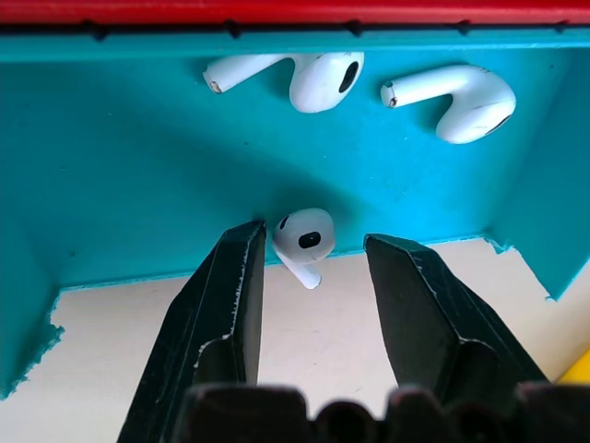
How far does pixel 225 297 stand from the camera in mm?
65

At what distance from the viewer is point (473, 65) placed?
8.1 centimetres

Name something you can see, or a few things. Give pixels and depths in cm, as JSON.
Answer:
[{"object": "teal tray", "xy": [129, 157], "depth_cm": 8.1}]

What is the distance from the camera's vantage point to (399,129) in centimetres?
9.3

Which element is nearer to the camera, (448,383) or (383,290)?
(448,383)

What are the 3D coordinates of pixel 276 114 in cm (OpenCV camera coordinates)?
(-0.3, -2.4, 8.3)

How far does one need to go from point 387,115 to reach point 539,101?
4.3 centimetres

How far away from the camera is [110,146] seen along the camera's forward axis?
0.079m

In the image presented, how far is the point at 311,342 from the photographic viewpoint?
0.130 m

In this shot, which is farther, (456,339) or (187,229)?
(187,229)

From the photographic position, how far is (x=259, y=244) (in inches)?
3.50

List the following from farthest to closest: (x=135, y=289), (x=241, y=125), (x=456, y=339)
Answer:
(x=135, y=289), (x=241, y=125), (x=456, y=339)

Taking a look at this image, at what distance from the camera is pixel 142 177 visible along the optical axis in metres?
0.085

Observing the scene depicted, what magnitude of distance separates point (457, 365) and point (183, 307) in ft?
0.159

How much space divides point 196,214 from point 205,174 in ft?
0.041

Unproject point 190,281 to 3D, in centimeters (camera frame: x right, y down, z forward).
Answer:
(-1.9, 1.2, 6.9)

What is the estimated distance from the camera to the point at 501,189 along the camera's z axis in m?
0.115

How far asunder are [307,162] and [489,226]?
0.074 m
